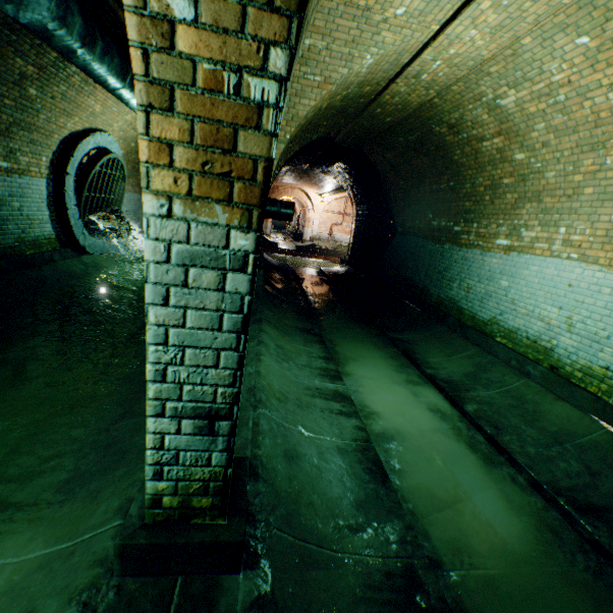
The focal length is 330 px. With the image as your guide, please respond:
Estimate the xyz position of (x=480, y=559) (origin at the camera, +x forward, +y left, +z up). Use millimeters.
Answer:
(2542, -1371, -1999)

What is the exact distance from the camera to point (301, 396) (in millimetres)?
4122

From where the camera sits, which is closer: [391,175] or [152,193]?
[152,193]

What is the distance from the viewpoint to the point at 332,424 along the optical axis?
3.75 meters

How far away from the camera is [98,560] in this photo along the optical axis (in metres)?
1.73

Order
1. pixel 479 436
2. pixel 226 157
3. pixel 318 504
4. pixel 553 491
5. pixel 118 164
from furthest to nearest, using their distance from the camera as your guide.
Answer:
pixel 118 164 > pixel 479 436 > pixel 553 491 > pixel 318 504 > pixel 226 157

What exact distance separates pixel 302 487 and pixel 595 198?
5.30 meters

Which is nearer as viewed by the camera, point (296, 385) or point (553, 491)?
point (553, 491)

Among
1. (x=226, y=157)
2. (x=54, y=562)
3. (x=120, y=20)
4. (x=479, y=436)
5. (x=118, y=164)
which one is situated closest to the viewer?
(x=226, y=157)

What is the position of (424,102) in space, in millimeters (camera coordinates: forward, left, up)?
(5975, -2158, 3742)

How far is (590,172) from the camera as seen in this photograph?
4440mm

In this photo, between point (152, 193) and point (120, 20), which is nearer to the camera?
point (152, 193)

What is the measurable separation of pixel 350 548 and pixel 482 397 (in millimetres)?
3576

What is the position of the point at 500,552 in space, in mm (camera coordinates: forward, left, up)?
(2627, -1584, -2009)

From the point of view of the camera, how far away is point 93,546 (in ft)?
6.05

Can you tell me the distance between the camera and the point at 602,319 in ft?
14.1

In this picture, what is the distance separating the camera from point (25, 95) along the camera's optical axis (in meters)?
6.24

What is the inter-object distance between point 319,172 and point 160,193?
1804cm

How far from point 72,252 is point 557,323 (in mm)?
10949

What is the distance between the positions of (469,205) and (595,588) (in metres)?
6.62

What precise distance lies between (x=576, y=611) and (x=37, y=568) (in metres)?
3.51

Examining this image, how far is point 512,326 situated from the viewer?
5.78 meters

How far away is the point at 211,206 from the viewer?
1.31 metres
